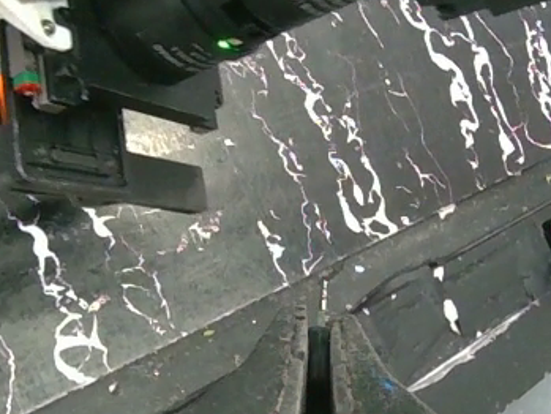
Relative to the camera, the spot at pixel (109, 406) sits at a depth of 368 mm.
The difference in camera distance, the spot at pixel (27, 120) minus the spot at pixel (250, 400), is 148 mm.
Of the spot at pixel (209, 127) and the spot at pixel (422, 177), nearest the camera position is the spot at pixel (209, 127).
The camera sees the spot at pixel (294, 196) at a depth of 450 mm.
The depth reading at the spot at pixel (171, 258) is 401 mm.
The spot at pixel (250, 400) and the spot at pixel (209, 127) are 219 mm apart.
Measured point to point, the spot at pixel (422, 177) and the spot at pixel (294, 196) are 113 mm apart.
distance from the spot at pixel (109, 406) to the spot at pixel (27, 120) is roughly 186 mm
